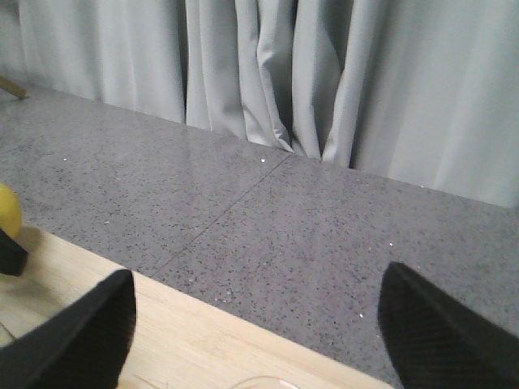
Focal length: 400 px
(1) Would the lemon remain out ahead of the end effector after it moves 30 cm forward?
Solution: No
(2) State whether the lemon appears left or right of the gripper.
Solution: Left
